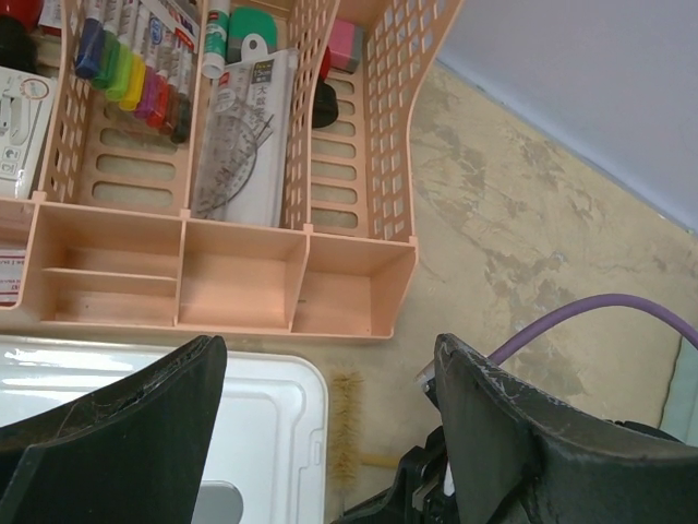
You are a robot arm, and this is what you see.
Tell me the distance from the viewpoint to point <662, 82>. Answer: 47.3cm or so.
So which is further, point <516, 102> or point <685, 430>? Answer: I'd go with point <516, 102>.
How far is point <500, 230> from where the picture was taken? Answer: Looks like 49.2cm.
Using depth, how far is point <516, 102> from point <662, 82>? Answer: Around 14.7cm.
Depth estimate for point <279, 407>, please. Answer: 35.3cm from the camera.
